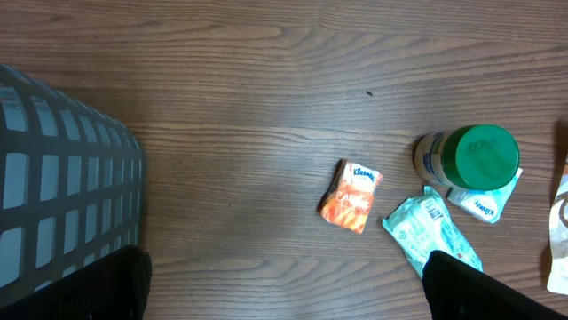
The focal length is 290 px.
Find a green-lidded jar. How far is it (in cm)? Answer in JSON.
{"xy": [466, 156], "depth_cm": 27.7}
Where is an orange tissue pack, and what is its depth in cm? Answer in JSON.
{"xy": [350, 196], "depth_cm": 32.6}
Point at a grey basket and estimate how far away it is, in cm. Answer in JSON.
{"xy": [74, 160], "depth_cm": 19.3}
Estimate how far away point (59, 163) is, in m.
0.177
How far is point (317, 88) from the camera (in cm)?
35.6
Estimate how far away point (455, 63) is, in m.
0.362
